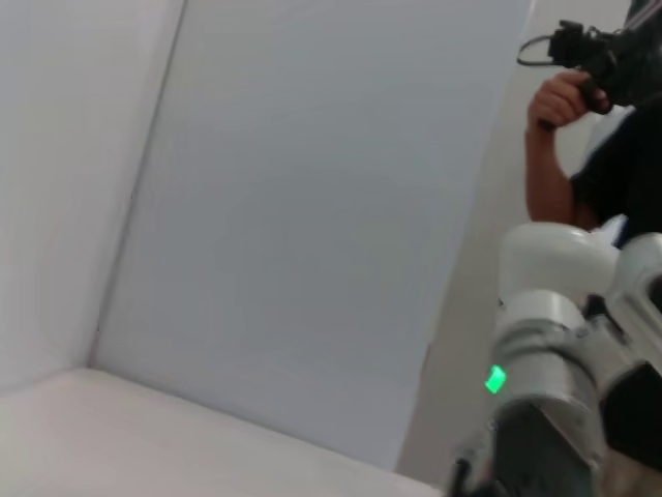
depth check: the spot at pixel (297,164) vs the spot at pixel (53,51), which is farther spot at pixel (297,164)
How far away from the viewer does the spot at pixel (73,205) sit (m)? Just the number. 0.672
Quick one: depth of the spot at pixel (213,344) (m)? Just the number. 0.801
